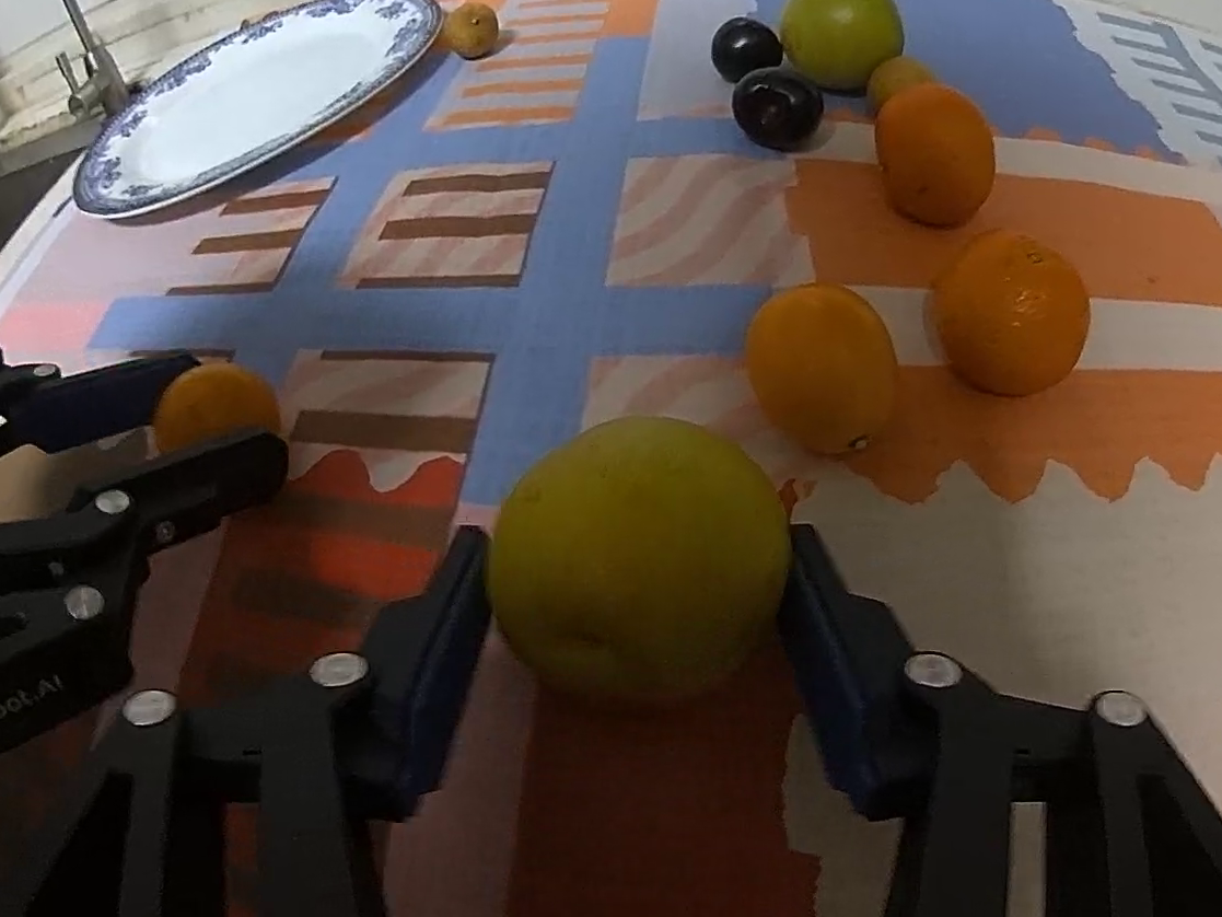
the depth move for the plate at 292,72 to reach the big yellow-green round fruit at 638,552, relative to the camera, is closer
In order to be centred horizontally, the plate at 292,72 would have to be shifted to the right.
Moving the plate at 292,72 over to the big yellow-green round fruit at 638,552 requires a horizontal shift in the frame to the right.
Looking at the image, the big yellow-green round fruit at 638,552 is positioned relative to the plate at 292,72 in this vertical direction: down.
